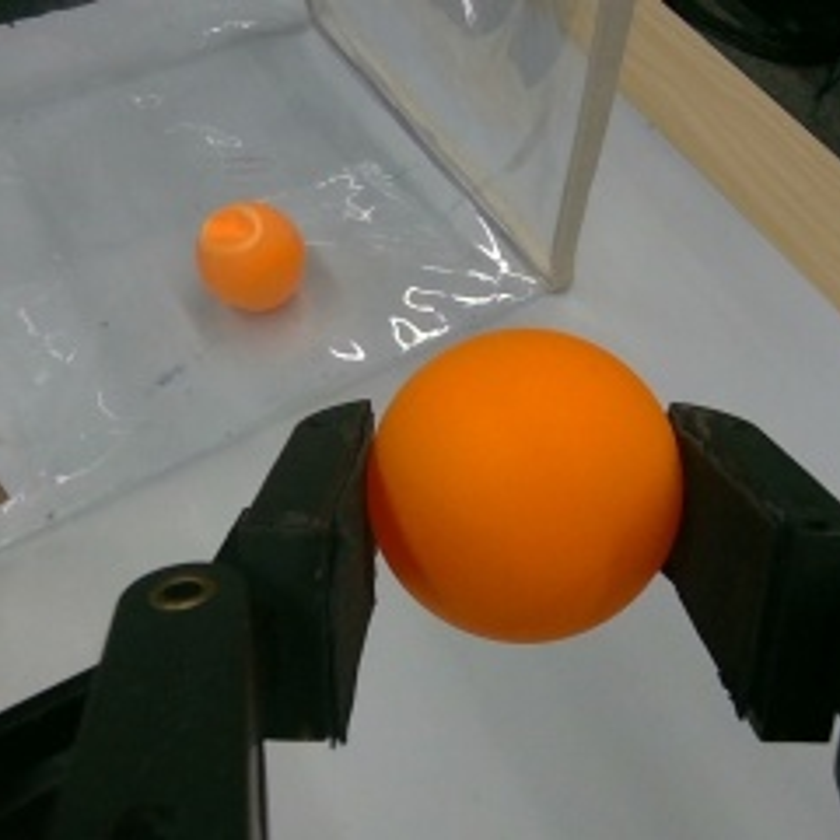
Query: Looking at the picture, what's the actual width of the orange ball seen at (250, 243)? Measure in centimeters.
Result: I'd put it at 3.7 centimeters.
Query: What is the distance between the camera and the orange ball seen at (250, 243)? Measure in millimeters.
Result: About 270 millimeters.
